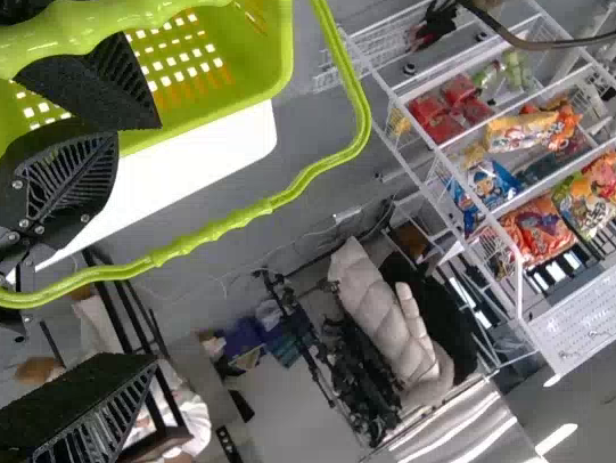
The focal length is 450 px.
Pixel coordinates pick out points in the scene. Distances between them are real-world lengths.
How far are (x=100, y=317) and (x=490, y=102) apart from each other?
204.3 centimetres

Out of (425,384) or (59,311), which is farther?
(425,384)

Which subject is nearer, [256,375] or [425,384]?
[425,384]

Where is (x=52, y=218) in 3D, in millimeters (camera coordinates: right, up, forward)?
(-152, 8, 268)

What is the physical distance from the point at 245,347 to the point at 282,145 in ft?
7.95

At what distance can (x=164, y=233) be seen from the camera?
238.2cm

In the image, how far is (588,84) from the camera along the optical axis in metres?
3.27

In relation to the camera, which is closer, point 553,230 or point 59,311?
point 553,230

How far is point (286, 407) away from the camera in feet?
15.27

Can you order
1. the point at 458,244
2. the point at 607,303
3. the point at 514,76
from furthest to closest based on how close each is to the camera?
the point at 458,244
the point at 514,76
the point at 607,303

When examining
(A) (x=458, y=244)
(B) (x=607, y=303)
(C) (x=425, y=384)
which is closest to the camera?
(B) (x=607, y=303)

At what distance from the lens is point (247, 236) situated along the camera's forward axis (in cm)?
288.7

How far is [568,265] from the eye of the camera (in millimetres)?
5908

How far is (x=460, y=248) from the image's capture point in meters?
2.75

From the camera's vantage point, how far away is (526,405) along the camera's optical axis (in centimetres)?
679.2

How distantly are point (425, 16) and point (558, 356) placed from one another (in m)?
1.38

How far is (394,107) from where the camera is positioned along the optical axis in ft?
5.34

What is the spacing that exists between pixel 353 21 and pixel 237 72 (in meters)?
1.52

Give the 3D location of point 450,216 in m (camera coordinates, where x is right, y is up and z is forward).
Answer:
(0.515, 0.055, 1.610)

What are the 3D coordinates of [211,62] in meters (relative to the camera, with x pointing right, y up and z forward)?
(-0.086, 0.151, 0.403)

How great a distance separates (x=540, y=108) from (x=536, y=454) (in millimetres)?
2975

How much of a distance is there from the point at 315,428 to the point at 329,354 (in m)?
1.68

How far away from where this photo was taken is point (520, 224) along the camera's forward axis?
1.55m
